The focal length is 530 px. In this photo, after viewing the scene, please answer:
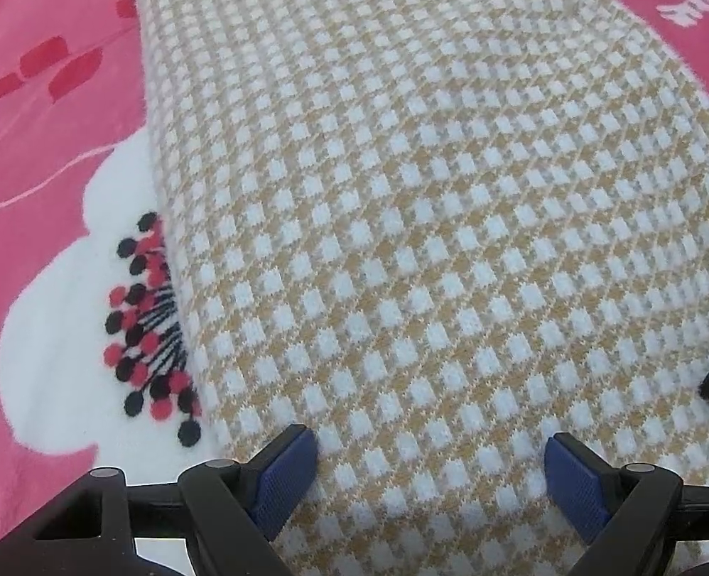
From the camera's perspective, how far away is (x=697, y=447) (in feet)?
0.444

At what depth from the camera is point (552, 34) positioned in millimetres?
198

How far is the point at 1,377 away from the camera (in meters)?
0.207

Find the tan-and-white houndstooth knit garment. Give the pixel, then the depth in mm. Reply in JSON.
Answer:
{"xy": [430, 191], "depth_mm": 171}

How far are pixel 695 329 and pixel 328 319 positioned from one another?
120mm

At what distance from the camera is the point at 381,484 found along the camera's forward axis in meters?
0.139

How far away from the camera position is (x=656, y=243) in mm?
160

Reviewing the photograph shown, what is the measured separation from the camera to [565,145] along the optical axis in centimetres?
17.8

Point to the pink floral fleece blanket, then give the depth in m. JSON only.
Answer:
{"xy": [3, 149], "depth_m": 0.281}

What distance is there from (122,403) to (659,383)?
0.641 ft

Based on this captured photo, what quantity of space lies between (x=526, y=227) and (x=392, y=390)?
0.225ft

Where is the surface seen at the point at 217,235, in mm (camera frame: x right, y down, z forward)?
(-47, -18, 176)

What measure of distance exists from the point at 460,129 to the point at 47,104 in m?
0.276

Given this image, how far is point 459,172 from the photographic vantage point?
175 mm

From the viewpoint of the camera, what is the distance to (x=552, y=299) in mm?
155

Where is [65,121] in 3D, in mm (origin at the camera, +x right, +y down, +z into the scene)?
(-181, -102, 282)
